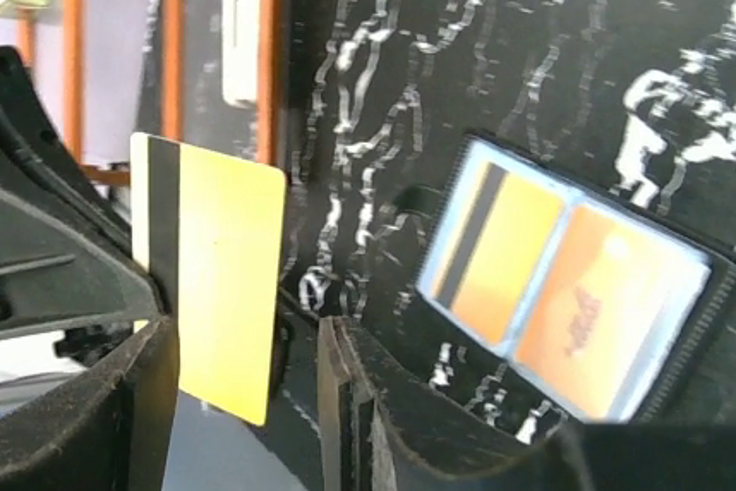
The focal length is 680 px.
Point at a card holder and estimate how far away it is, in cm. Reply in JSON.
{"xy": [597, 297], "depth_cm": 30.5}
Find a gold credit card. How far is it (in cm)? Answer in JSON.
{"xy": [205, 206], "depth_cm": 19.5}
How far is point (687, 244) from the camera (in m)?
0.275
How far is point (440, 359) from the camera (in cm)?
40.1
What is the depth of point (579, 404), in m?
0.313
